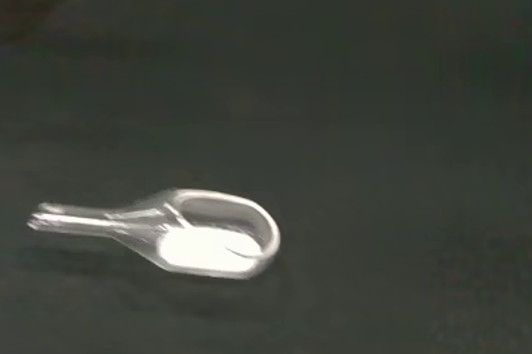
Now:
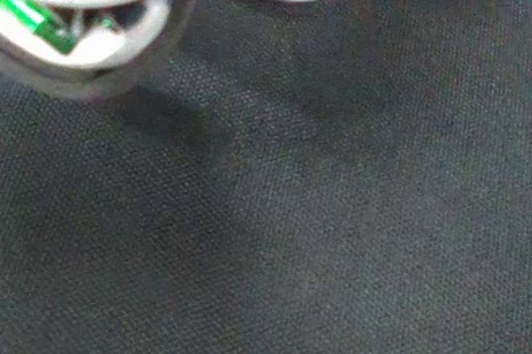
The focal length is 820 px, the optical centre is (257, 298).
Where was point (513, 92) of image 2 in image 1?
[330, 314]
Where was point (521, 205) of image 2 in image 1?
out of view
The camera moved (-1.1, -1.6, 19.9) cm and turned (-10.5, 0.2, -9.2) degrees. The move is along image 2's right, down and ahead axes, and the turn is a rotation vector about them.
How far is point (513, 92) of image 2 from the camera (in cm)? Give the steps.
In image 1: (330, 314)
Lens distortion: small
Without the rotation = (330, 314) rotated by (10.5, -0.2, 9.2) degrees = (337, 175)
Shift in x = 337 - 513 = -176 px
Pixels from centre = 337 - 257 = 80 px
Depth = (focal length * move right - pixels from centre * move ahead) / shift = (820 * (-1.1) - 80 * 19.9) / (-176) = (-902 - 1592) / (-176) = -2494 / (-176) = 14.2 cm
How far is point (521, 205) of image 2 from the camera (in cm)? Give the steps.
In image 1: out of view, so can't triangulate
Estimated depth: about 13.2 cm
